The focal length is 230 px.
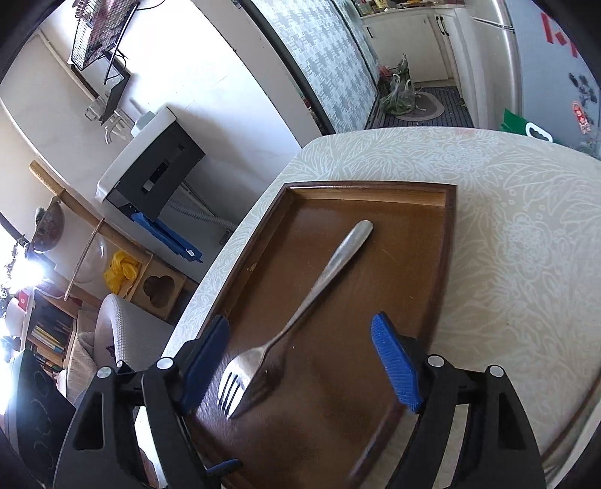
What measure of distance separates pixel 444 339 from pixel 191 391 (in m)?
0.144

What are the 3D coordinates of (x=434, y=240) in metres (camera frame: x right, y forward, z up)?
(0.100, 0.150, 0.010)

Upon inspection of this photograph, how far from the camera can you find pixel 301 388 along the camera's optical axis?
0.464 ft

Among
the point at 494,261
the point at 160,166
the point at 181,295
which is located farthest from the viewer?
the point at 181,295

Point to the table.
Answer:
(507,245)

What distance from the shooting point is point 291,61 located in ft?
1.869

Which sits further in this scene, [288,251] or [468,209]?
[288,251]

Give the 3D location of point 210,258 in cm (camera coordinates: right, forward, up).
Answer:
(-49.8, 122.6, -2.6)

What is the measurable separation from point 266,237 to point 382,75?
5.509 ft

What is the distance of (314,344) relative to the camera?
0.511 ft

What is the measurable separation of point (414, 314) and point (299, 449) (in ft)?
0.396

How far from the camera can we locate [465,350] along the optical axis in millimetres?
109

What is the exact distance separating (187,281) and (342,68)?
1345mm

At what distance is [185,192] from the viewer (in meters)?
0.972

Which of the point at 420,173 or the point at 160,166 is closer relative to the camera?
the point at 420,173

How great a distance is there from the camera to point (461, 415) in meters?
0.087

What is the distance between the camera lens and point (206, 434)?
14.7 centimetres

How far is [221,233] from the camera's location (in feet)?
4.136
